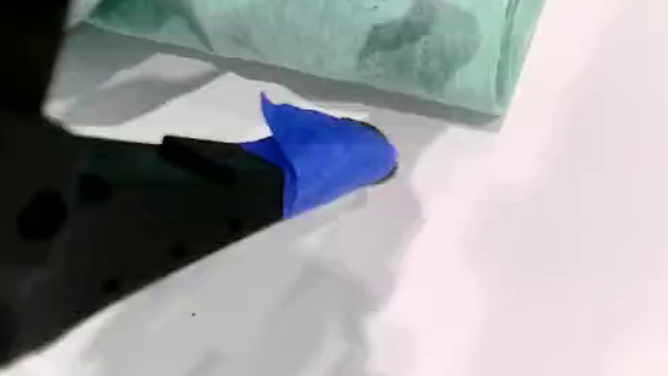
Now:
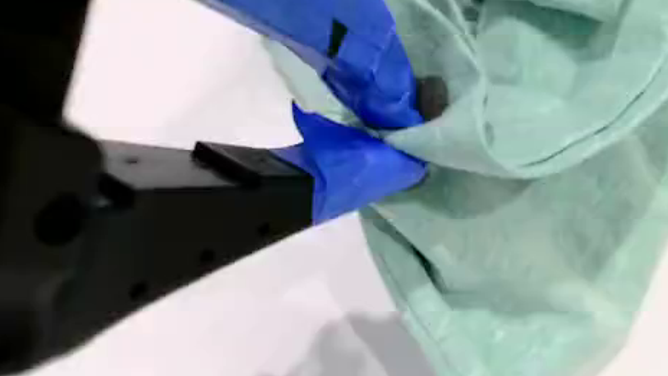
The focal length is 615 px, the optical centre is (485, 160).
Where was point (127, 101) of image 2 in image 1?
out of view
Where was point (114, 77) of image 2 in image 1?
out of view
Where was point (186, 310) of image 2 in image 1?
out of view
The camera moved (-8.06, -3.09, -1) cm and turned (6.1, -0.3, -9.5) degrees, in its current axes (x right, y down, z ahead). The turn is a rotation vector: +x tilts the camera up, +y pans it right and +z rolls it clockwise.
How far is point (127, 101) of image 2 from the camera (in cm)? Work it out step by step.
In image 1: out of view, so can't triangulate
Depth by eye ~ 27.4 cm
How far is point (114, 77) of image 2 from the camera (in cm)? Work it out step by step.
In image 1: out of view, so can't triangulate
Depth by eye ~ 28.2 cm
